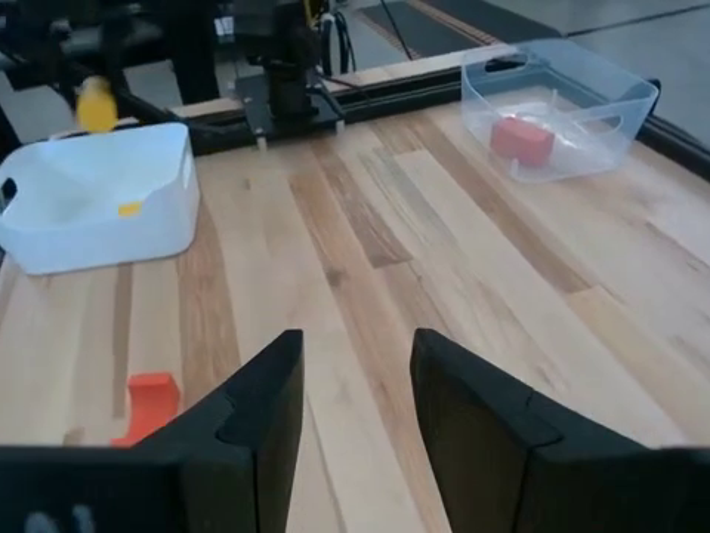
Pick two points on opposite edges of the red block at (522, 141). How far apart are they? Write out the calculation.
Real size ~ 6.5 cm
Endpoints: (493, 131), (550, 152)
Apparent size = sqrt((550 - 493)**2 + (152 - 131)**2) = 61 px
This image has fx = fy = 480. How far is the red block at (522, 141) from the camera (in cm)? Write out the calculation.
Distance from the camera = focal length * real size / apparent size = 480 * 6.5 / 61 = 51.1 cm
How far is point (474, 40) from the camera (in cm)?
346.1
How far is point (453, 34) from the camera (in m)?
3.580
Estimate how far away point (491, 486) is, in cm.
6.8
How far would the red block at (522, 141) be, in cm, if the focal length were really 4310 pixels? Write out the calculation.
Distance from the camera = focal length * real size / apparent size = 4310 * 6.5 / 61 = 459.3 cm
